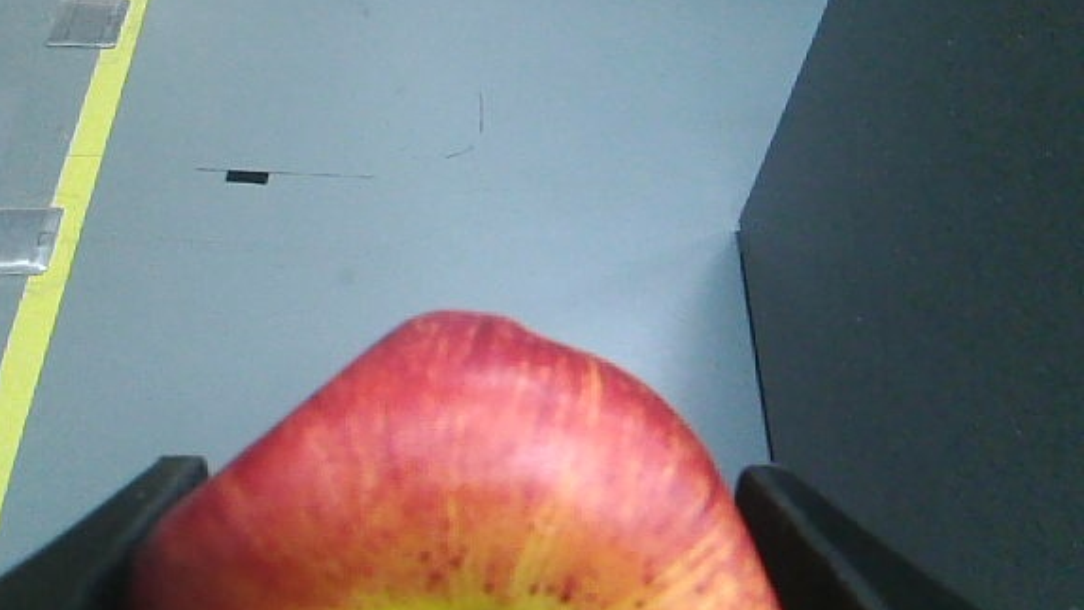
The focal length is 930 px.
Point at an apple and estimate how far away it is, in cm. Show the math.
Pixel: (482, 565)
Endpoints: (144, 544), (752, 544)
Apparent size = 752 − 144 = 608 px
Real size ≈ 6.7 cm
Depth = focal length × real size / apparent size = 930 × 6.7 / 608 = 10.2 cm
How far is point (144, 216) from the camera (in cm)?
135.8
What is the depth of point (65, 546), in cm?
10.3
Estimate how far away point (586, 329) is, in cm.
124.9
